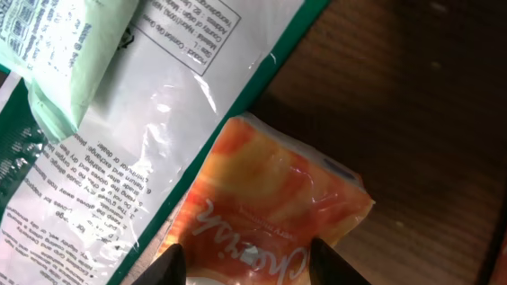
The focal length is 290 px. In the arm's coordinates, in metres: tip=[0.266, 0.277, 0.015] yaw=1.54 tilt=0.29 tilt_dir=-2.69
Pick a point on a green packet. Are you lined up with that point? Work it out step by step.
Green packet: pixel (66, 203)
Spot straight below the gripper: (240, 267)
Gap right in the picture ≈ -0.070 m
Gap up in the picture ≈ 0.013 m
Picture right, in the arm's axes = (cos(yaw), sin(yaw)) = (cos(1.54), sin(1.54)) = (0.031, 1.000)
Picture up, in the arm's axes = (-sin(yaw), cos(yaw)) = (-1.000, 0.031)
Move = gap right · picture right + gap up · picture up = -0.070 · (0.031, 1.000) + 0.013 · (-1.000, 0.031) = (-0.015, -0.070) m
Target = tip + move = (0.266, 0.277) + (-0.015, -0.070) = (0.251, 0.207) m
Length of the move = √((-0.015)² + (-0.070)²) = 0.072 m
Lined up (within 0.02 m)? 0.072 ≥ 0.02, so no
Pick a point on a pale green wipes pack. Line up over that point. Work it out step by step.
Pale green wipes pack: pixel (52, 37)
Spot straight below the gripper: (240, 267)
Gap right in the picture ≈ -0.049 m
Gap up in the picture ≈ 0.070 m
Picture right, in the arm's axes = (cos(yaw), sin(yaw)) = (cos(1.54), sin(1.54)) = (0.031, 1.000)
Picture up, in the arm's axes = (-sin(yaw), cos(yaw)) = (-1.000, 0.031)
Move = gap right · picture right + gap up · picture up = -0.049 · (0.031, 1.000) + 0.070 · (-1.000, 0.031) = (-0.072, -0.047) m
Target = tip + move = (0.266, 0.277) + (-0.072, -0.047) = (0.194, 0.230) m
Length of the move = √((-0.072)² + (-0.047)²) = 0.086 m
Lined up before the move (within 0.02 m)? 0.086 ≥ 0.02, so no
